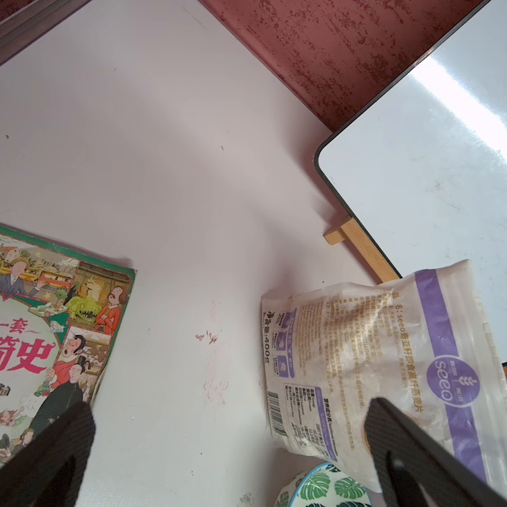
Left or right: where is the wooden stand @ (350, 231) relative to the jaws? Right.
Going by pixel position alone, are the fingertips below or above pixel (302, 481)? Above.
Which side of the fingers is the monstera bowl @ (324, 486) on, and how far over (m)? Right: 0.100 m.
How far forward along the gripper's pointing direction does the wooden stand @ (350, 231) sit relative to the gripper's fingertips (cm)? 30.3 cm.
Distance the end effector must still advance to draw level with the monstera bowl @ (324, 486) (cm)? 10.1 cm.
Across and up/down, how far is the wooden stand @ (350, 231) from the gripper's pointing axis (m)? Right: 0.167 m, down: 0.067 m.
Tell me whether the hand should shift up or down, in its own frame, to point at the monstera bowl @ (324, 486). Down.
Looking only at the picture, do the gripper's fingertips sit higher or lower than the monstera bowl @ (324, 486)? Higher.
